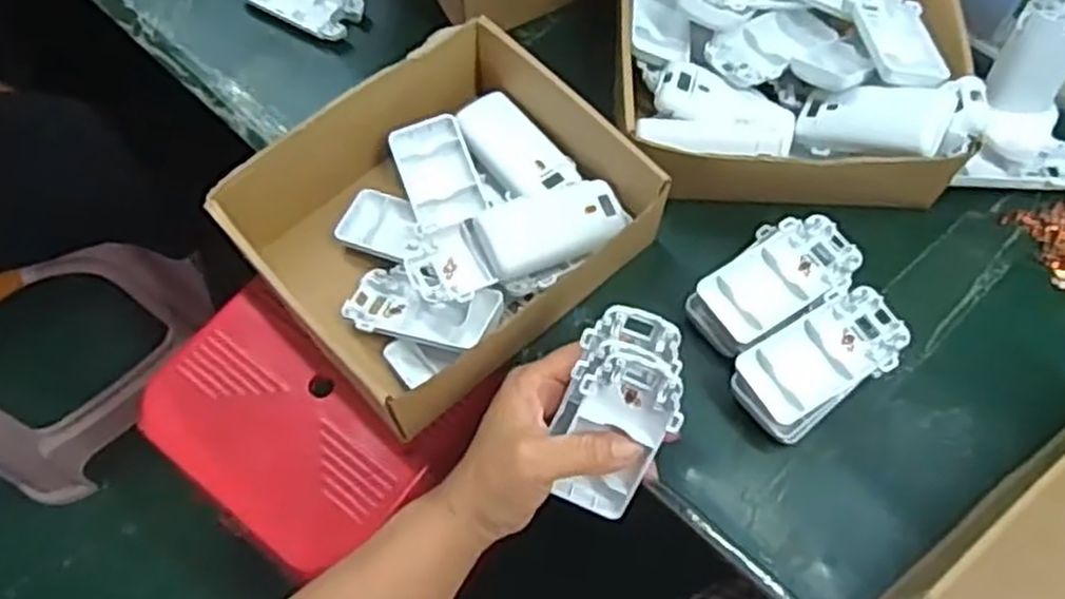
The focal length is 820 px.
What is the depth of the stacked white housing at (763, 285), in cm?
49.6
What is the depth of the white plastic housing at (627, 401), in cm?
42.8
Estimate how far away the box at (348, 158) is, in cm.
49.9
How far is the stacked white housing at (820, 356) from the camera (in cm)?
47.4
